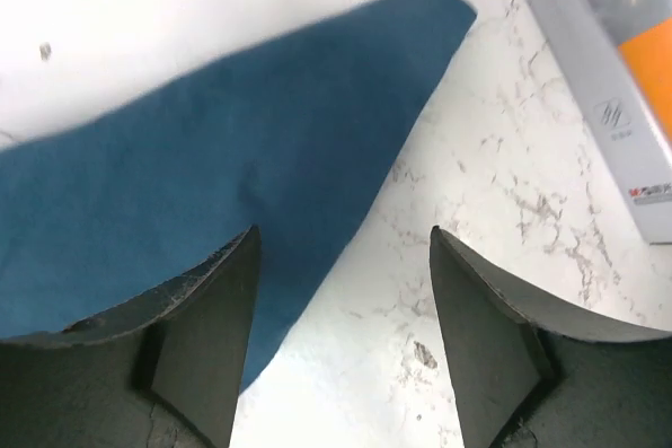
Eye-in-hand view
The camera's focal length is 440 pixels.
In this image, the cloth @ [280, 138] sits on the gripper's left.
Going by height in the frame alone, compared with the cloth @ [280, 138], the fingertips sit lower.
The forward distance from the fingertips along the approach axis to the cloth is 4.1cm.
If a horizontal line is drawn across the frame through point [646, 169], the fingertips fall below it.
